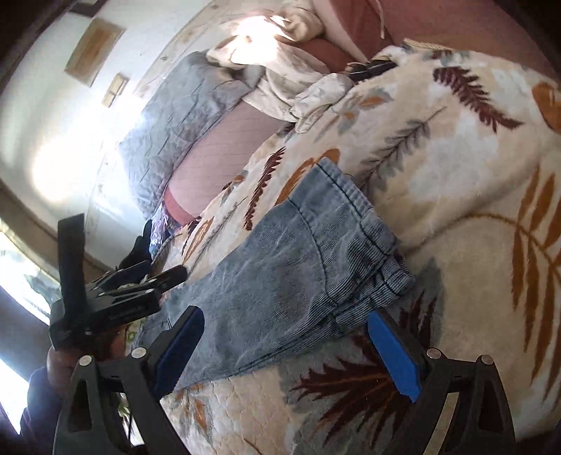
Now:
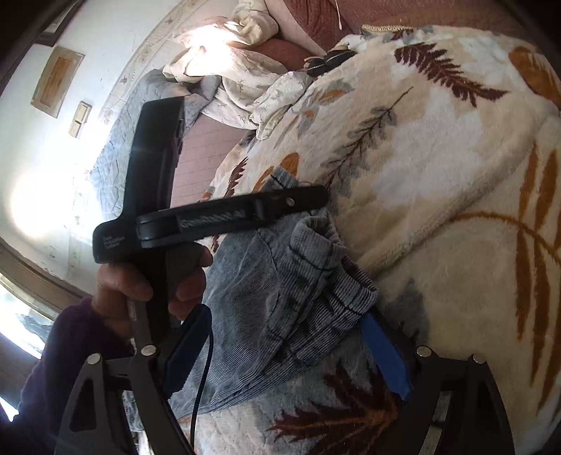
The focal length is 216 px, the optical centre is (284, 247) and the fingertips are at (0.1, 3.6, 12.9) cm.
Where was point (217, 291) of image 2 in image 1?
[252, 262]
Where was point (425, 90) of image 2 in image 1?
[456, 111]
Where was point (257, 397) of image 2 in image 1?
[286, 358]
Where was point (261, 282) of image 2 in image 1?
[300, 256]
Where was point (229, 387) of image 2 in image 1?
[259, 350]
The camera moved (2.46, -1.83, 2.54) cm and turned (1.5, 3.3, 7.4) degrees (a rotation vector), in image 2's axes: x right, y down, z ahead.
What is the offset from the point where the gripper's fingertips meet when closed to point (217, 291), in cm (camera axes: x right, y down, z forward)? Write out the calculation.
Match in image 1: (252, 262)
Lens distortion: too large to triangulate
Depth ≈ 23.0 cm
Right of the camera ≈ -7.5 cm
Down from the camera ≈ 4.9 cm
Offset = (right, down, depth) - fingertips = (-7.5, 4.9, 23.0) - (0.1, 3.6, 12.9) = (-7.6, 1.3, 10.1) cm
Between the fingers? no
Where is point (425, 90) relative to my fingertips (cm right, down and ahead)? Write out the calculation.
Match in image 1: (456, 111)
Lens distortion: too large to triangulate
Depth ≈ 12.8 cm
Right of the camera ≈ 13.2 cm
Down from the camera ≈ -14.6 cm
Offset = (right, down, depth) - fingertips = (13.2, -14.6, 12.8) - (0.1, 3.6, 12.9) = (13.1, -18.2, -0.1) cm
Between the fingers? no
